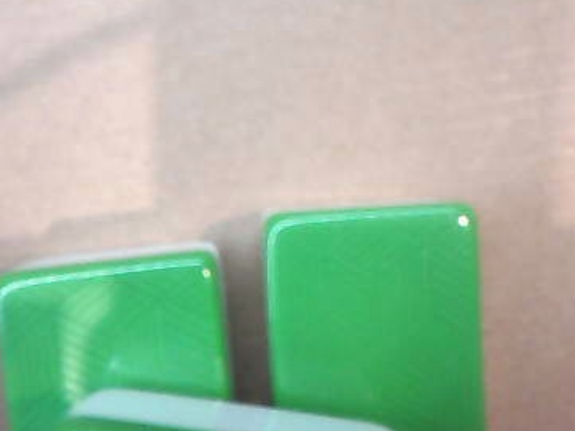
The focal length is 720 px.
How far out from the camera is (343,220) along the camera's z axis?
0.347 ft

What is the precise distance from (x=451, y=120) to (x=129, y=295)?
0.065m

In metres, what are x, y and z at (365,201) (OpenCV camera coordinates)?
(0.014, -0.003, 0.129)

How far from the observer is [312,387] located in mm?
104

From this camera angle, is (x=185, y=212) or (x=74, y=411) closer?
(x=74, y=411)

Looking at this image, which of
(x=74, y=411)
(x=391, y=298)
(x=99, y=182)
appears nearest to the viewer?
(x=74, y=411)

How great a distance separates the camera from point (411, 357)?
0.105 meters

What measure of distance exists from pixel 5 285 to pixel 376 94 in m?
0.069

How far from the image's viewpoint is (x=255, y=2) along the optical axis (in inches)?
4.98

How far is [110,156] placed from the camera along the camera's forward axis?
126mm

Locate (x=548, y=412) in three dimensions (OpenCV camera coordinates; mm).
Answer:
(48, 37, 133)

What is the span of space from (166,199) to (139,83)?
0.021 m

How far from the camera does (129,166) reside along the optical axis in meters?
0.126

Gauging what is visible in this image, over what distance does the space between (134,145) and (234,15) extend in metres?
0.029

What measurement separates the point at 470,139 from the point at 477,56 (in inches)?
0.58

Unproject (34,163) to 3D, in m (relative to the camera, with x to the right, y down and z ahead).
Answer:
(-0.044, -0.009, 0.125)

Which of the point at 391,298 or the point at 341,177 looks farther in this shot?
the point at 341,177

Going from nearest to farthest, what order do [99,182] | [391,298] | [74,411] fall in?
[74,411] < [391,298] < [99,182]

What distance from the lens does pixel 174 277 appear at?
10.5cm

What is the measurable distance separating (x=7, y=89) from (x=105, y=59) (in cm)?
1.7

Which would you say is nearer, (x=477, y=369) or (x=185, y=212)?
(x=477, y=369)

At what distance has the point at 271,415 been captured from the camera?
0.091 meters

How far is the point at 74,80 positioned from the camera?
0.411 ft
